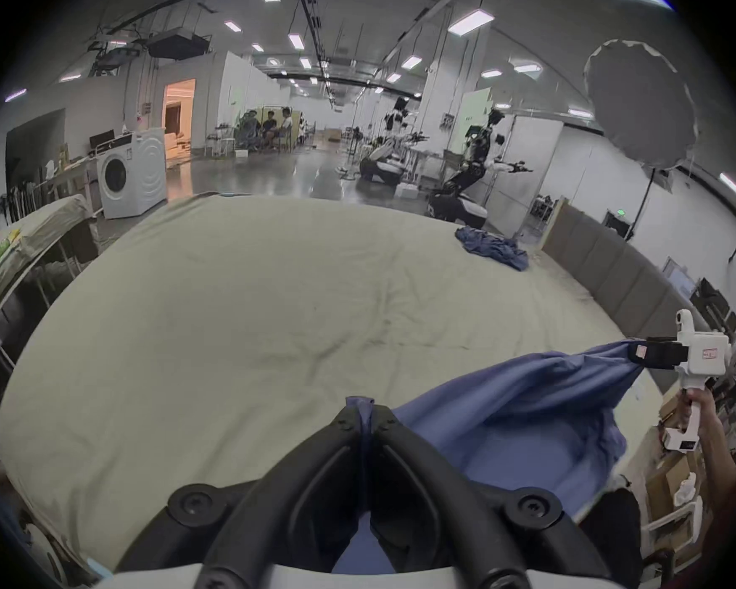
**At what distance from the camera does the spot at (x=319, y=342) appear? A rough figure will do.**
The camera is 35cm from the spot at (x=319, y=342).

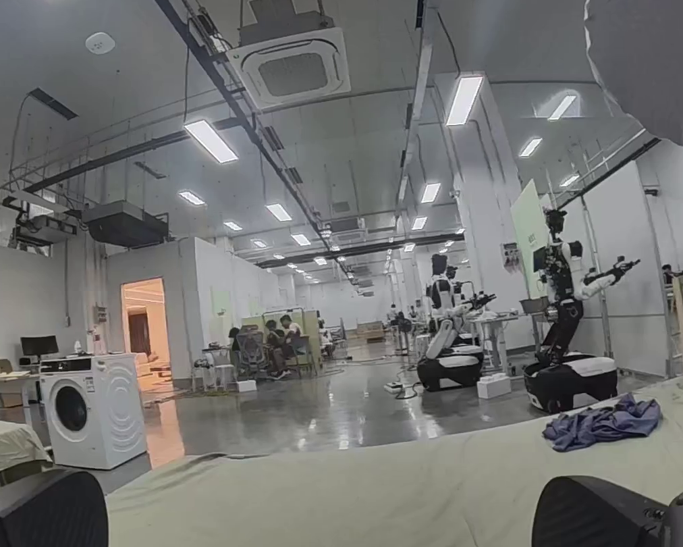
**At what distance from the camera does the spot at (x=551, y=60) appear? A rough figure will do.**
The camera is 605cm from the spot at (x=551, y=60).

